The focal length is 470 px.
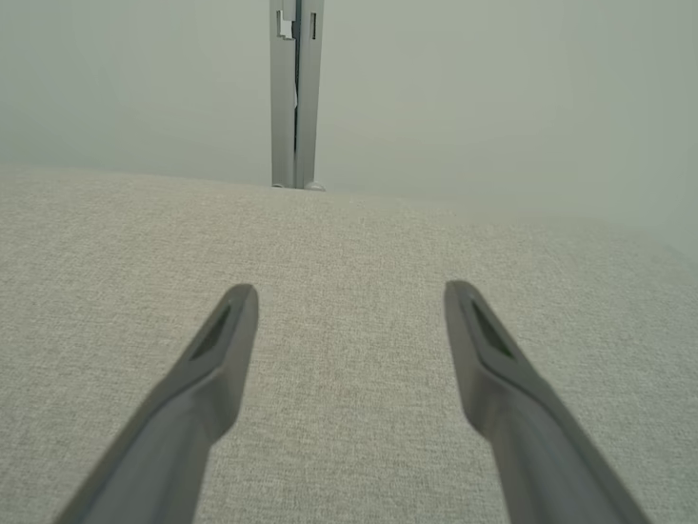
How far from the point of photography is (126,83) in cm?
71.9

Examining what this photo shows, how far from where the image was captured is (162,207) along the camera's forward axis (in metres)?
0.40

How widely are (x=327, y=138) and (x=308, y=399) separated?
60.3 centimetres

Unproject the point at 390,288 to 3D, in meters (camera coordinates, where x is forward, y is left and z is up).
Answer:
(0.330, -0.029, -0.018)

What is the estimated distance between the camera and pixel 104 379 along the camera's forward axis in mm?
237

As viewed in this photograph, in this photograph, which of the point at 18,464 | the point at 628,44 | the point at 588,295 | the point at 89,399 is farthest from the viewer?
the point at 628,44

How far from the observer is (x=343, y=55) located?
70.8cm

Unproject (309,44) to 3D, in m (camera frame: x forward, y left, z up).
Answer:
(0.700, 0.061, 0.328)

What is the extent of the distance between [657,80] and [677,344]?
1.891ft

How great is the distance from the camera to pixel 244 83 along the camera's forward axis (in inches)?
28.36

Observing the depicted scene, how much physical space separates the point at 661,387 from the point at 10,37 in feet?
2.99

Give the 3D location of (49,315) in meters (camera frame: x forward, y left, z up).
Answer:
(0.269, 0.178, -0.032)

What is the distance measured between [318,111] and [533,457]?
0.74 m

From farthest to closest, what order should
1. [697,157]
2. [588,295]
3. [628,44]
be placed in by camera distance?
1. [697,157]
2. [628,44]
3. [588,295]

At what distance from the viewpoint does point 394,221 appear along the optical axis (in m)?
0.43

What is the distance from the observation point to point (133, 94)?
2.390ft

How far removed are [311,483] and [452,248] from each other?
239mm

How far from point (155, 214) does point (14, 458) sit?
0.23m

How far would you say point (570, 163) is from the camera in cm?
78.9

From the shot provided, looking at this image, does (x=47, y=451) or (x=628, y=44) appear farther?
(x=628, y=44)

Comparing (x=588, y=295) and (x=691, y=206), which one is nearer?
(x=588, y=295)

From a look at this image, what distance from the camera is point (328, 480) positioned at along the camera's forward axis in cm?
20.8

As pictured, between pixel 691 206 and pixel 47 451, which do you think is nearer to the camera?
pixel 47 451
